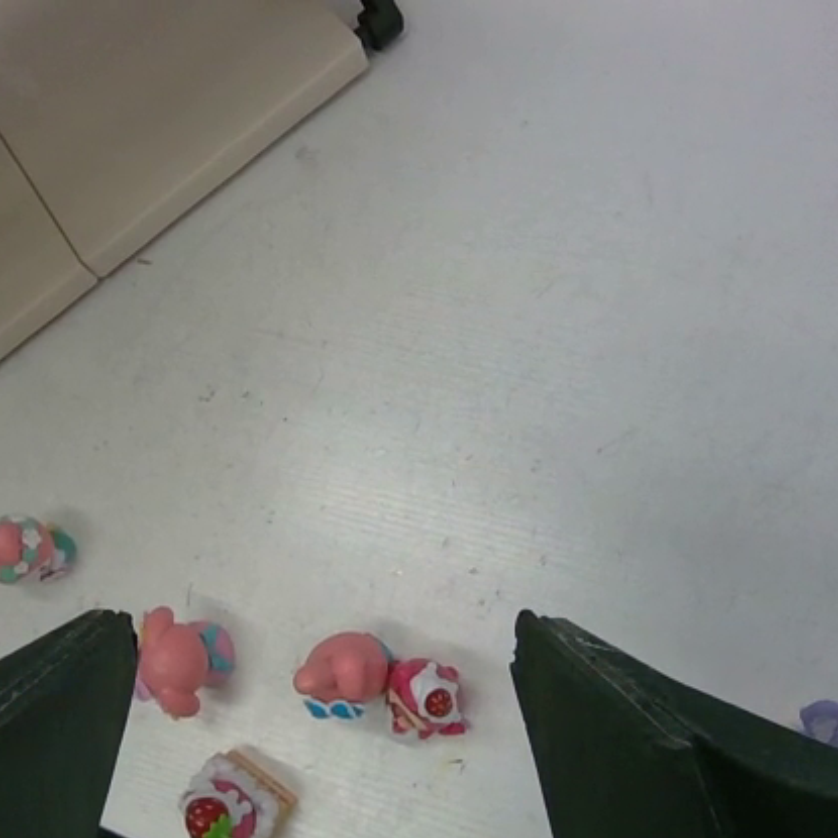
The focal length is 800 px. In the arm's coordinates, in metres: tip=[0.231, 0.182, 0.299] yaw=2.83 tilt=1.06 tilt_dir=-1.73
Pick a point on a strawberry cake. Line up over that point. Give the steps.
Strawberry cake: pixel (225, 806)
Going straight down, the gripper lands at: (457, 607)
Error right in the picture ≈ -0.109 m
Error up in the picture ≈ -0.097 m
Picture right, in the arm's axes = (cos(yaw), sin(yaw)) = (cos(2.83), sin(2.83)) = (-0.952, 0.307)
Picture up, in the arm's axes = (-sin(yaw), cos(yaw)) = (-0.307, -0.952)
Move = error right × picture right + error up × picture up = -0.109 × (-0.952, 0.307) + (-0.097) × (-0.307, -0.952) = (0.134, 0.059) m
New position = tip + move = (0.231, 0.182) + (0.134, 0.059) = (0.365, 0.241) m
Length of the move = √(0.134² + 0.059²) = 0.146 m
Lined up already (within 0.02 m)? 0.146 ≥ 0.02, so no
